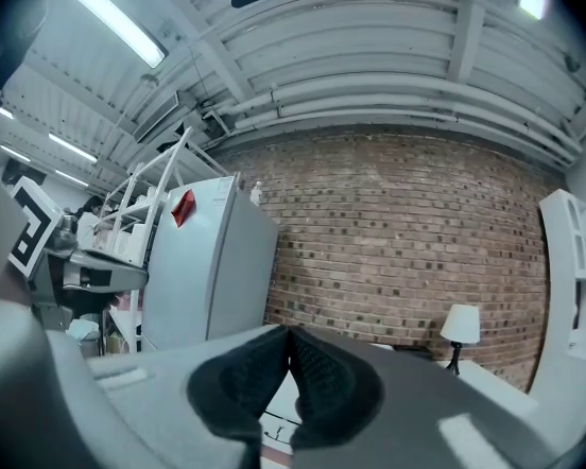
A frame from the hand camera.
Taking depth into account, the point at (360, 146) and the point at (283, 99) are 0.76 m apart.
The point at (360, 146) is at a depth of 1.20 m.
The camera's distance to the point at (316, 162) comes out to 1.28 m.
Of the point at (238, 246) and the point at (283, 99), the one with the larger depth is the point at (283, 99).
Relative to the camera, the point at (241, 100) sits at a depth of 1.31 m.
